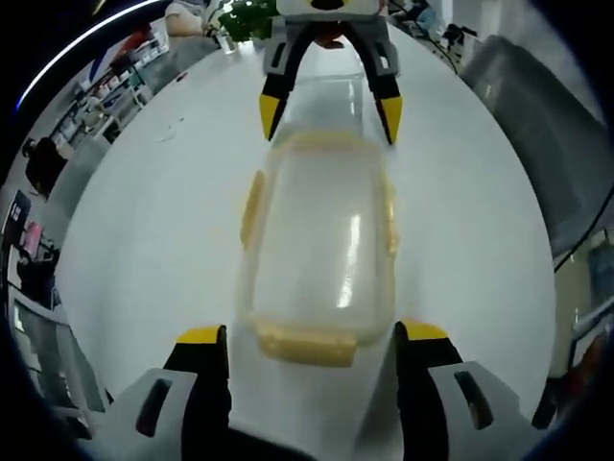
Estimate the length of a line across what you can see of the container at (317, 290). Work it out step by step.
Real span ~ 12.3 cm
Edges: (242, 244), (396, 252)
Span in pixels = sqrt((396 - 242)**2 + (252 - 244)**2) = 154 px
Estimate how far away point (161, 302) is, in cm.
15.4
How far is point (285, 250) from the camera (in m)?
0.157
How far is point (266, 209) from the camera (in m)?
0.176
